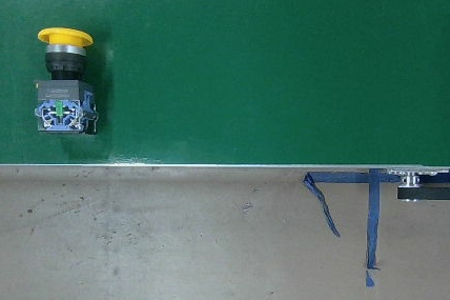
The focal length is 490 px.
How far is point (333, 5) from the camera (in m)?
0.38
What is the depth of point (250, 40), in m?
0.38
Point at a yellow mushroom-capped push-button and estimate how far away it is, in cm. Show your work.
Position in the image: (52, 35)
Edge pixels: (39, 33), (91, 39)
Span in pixels = sqrt((91 - 39)**2 + (39 - 33)**2) = 52 px
Actual span ~ 3.9 cm
Distance from the camera = focal length * actual span / span in pixels = 490 * 3.9 / 52 = 36.8 cm
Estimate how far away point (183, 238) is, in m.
0.47
